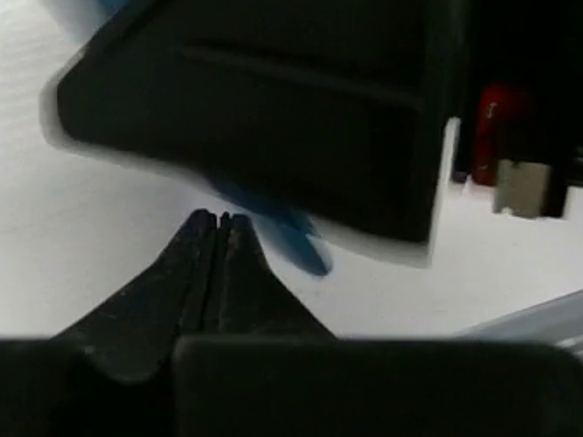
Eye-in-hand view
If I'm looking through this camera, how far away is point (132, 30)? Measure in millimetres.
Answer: about 124 mm
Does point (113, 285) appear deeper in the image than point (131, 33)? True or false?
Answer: true
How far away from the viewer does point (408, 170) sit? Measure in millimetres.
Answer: about 111 mm
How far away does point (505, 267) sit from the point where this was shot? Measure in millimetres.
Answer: about 251 mm
